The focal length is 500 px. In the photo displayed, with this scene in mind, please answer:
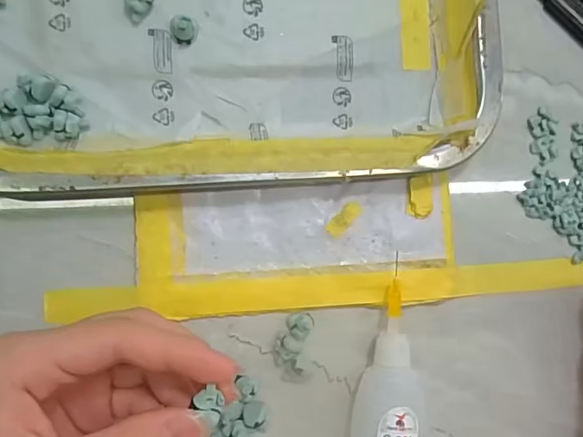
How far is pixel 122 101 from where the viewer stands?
9.06 inches

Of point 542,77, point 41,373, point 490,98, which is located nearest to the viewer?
point 41,373

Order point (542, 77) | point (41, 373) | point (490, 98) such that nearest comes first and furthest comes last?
point (41, 373), point (490, 98), point (542, 77)

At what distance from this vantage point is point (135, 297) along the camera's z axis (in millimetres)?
230

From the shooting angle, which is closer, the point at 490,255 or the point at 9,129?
the point at 9,129

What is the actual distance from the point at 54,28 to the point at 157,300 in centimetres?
13.2

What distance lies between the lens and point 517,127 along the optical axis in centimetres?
26.7

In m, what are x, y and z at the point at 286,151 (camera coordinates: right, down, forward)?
(-0.002, -0.030, 0.226)

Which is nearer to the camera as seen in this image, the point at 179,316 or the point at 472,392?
the point at 179,316

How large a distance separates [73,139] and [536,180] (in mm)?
233

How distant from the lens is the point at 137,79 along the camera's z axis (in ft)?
0.76

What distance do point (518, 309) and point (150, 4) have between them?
238 mm

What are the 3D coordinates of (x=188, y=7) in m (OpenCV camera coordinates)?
(-0.049, -0.099, 0.235)

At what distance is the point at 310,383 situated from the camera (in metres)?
0.24

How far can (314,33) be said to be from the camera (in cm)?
24.4

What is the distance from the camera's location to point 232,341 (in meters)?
0.24

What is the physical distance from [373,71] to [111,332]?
0.17m

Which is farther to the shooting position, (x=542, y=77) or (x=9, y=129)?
(x=542, y=77)

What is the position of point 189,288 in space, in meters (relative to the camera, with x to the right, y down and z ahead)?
(-0.047, 0.032, 0.233)

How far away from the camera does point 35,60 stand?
0.22 m

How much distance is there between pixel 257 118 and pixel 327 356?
0.396 ft

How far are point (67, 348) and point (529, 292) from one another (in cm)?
22.3

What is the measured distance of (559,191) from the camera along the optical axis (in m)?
0.27
